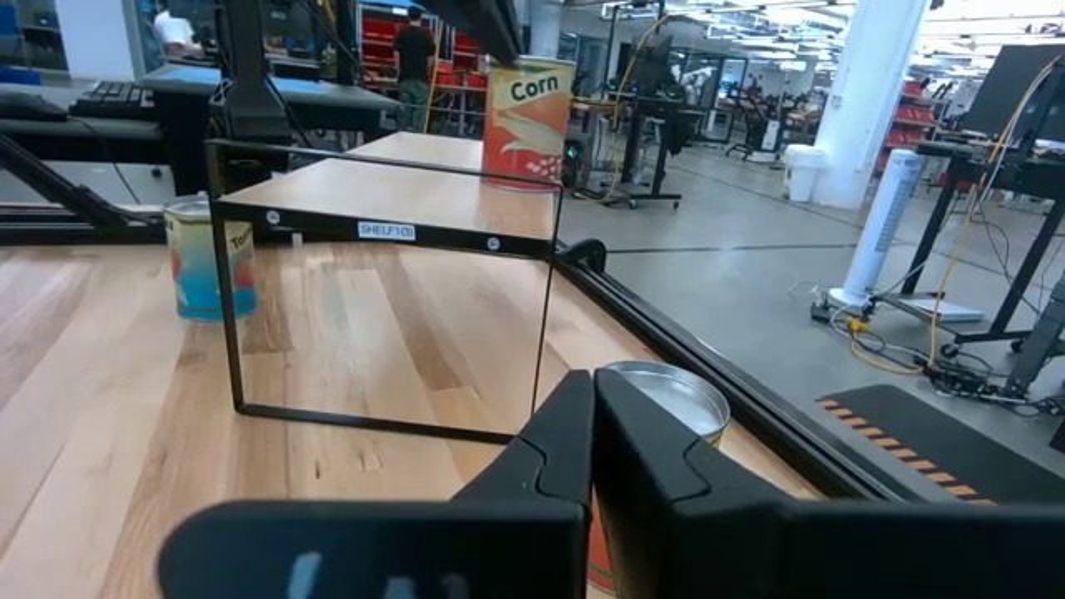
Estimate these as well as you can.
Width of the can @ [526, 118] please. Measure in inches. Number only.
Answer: 2.5
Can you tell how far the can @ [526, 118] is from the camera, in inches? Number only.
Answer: 16.3
